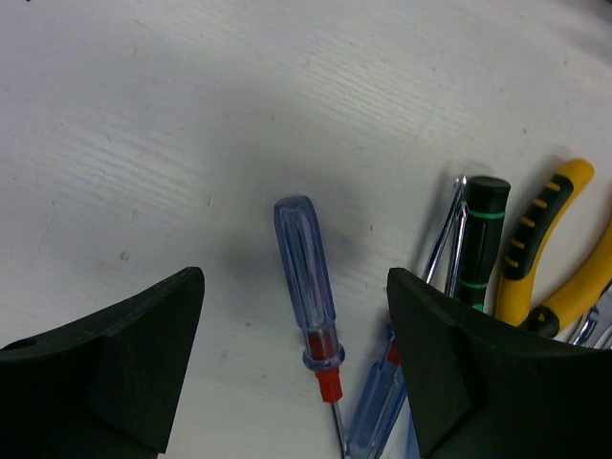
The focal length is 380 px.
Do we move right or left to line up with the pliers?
Right.

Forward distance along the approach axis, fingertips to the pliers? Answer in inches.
0.4 in.

